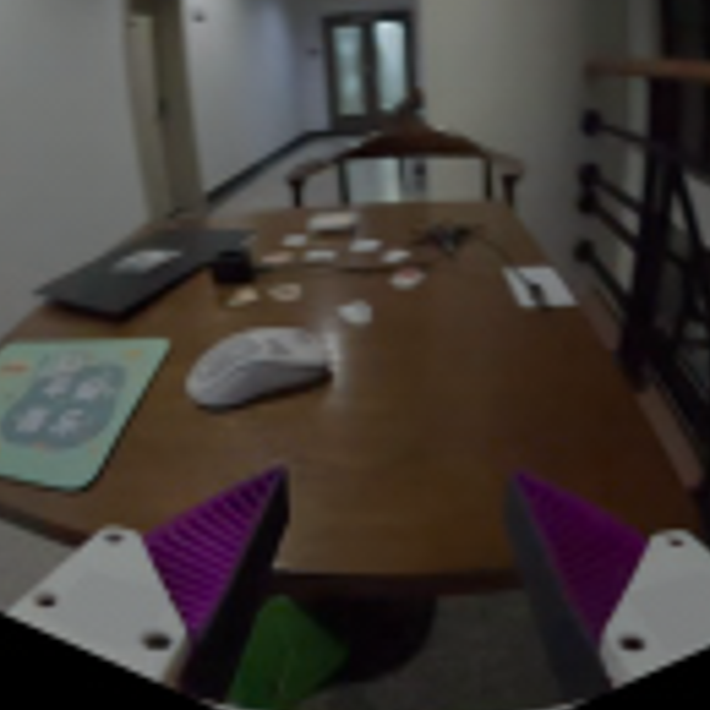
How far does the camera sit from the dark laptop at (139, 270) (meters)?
I'd say 0.634m.
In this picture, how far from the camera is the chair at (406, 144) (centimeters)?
Roughly 137.4cm.
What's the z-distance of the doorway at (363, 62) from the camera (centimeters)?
Approximately 602.2cm.
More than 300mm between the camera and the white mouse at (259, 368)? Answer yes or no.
yes
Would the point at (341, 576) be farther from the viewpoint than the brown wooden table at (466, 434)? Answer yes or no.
no
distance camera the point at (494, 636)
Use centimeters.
Its depth is about 81.9cm.
